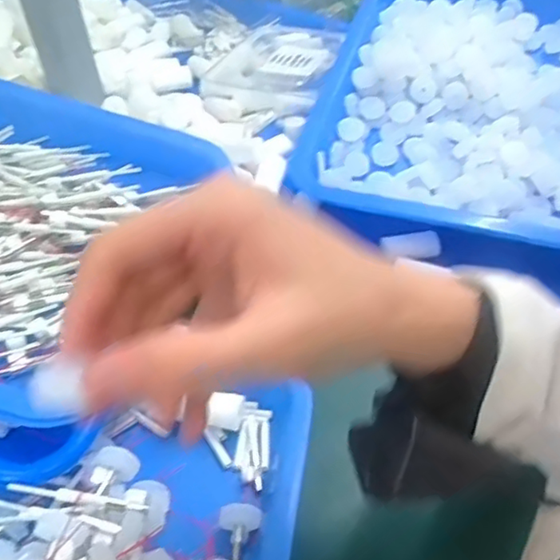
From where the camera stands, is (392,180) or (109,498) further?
(392,180)

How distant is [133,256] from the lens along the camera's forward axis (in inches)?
7.28

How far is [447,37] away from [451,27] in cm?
1.8

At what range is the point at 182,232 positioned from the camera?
7.28 inches

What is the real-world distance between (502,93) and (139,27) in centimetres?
38.9

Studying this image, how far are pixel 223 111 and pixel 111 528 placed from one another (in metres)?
0.384

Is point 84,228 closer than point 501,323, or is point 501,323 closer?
point 501,323

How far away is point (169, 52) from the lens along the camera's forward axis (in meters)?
0.632

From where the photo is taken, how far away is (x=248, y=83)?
547 mm

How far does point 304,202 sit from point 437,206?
95 millimetres

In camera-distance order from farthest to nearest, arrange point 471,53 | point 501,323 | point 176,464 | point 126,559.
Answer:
point 471,53 → point 176,464 → point 126,559 → point 501,323

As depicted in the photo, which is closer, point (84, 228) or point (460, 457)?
point (460, 457)

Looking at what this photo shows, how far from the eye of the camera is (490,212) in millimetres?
411

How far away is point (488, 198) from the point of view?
417mm

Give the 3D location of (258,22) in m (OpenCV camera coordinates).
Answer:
(-0.022, -0.282, 0.667)

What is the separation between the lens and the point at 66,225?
36.9 centimetres

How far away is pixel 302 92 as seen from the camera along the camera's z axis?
1.668 ft

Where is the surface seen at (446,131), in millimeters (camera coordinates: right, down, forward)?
(135, -119, 474)

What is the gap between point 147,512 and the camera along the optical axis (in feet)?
0.908

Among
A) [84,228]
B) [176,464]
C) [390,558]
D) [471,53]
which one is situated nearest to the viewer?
[390,558]

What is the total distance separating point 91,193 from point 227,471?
0.645 ft

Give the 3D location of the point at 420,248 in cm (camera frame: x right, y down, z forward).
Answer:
(10.5, -2.3, 43.4)
